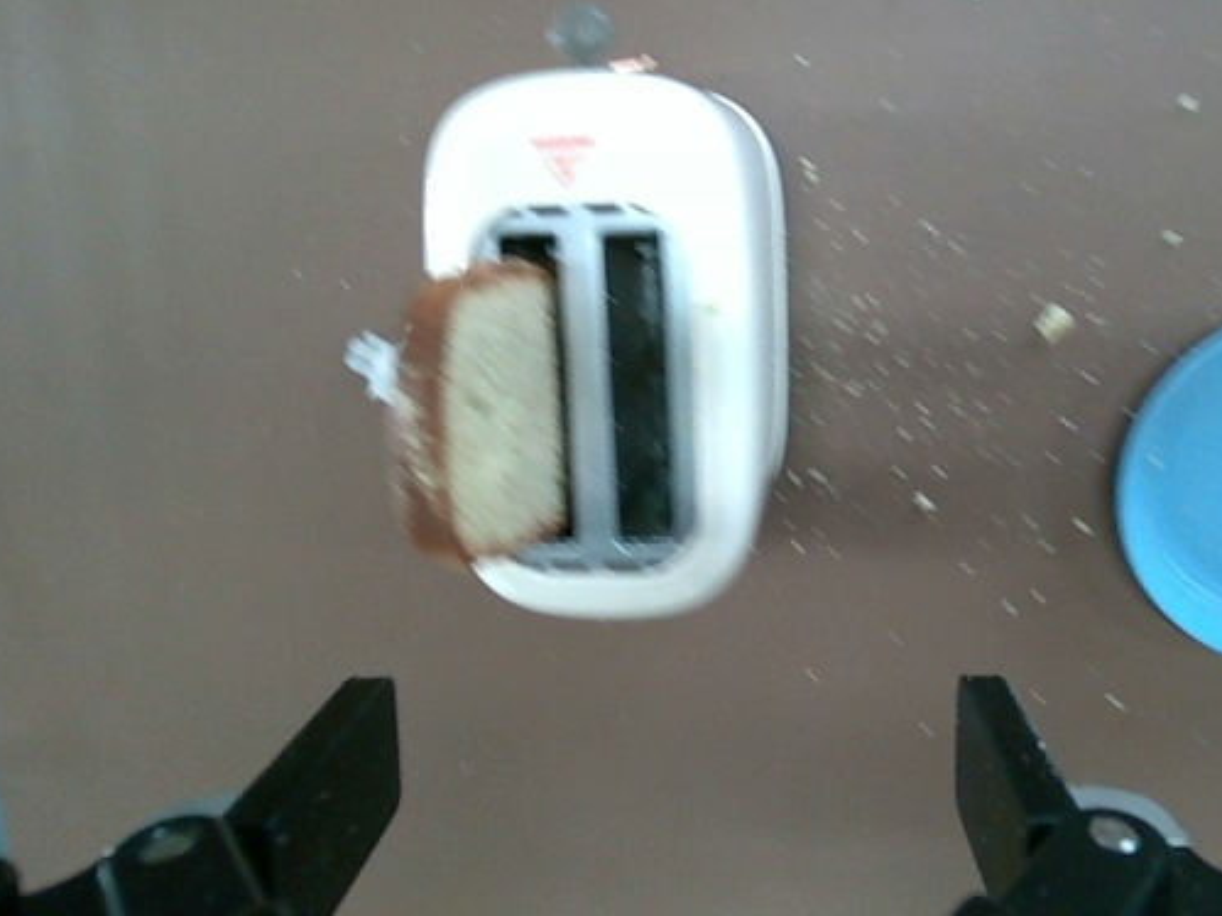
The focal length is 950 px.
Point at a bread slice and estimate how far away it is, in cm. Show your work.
Location: (478, 402)
Edge pixels: (468, 270), (483, 553)
Size in the image = √((483 − 468)² + (553 − 270)²) = 283 px
Actual size ≈ 9.7 cm
Distance from the camera = focal length × actual size / size in the image = 950 × 9.7 / 283 = 32.6 cm
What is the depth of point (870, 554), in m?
0.546
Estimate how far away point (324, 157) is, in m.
0.538
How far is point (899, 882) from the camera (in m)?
0.579
